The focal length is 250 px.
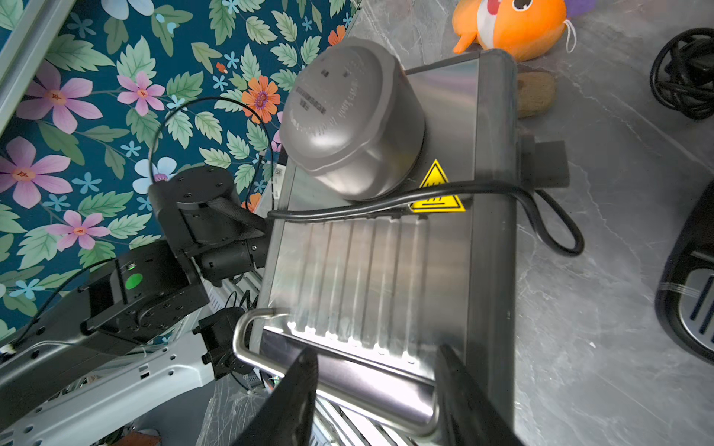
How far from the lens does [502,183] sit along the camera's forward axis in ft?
0.40

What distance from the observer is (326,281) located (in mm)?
156

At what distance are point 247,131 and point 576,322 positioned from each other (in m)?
0.71

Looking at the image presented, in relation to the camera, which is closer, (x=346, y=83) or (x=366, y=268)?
(x=346, y=83)

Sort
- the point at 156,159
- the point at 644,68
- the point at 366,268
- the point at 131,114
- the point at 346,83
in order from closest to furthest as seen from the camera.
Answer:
the point at 346,83 → the point at 366,268 → the point at 644,68 → the point at 131,114 → the point at 156,159

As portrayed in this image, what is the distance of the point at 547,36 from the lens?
1.130ft

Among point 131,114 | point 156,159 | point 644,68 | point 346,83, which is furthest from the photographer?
point 156,159

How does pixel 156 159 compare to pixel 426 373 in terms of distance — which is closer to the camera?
pixel 426 373

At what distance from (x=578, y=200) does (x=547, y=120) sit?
4.79 inches

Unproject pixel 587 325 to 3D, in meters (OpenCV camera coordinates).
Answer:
(0.261, 0.121, 0.298)

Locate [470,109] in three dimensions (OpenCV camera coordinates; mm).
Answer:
(57, -56, 140)

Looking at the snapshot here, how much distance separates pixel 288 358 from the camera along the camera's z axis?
0.15 meters

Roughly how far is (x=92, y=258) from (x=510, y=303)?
0.71 m

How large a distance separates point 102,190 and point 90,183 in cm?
1.8

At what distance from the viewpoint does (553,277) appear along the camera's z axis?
12.77 inches

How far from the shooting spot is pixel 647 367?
0.878 feet

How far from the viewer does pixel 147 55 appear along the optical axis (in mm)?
442

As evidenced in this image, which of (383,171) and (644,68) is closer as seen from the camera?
(383,171)

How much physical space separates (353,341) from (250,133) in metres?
0.62

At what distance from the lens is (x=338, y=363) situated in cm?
13.8

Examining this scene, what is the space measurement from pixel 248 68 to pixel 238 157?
193 mm

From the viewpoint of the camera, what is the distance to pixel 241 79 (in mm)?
568

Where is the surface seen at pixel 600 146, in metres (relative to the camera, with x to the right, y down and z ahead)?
(0.311, -0.087, 0.334)
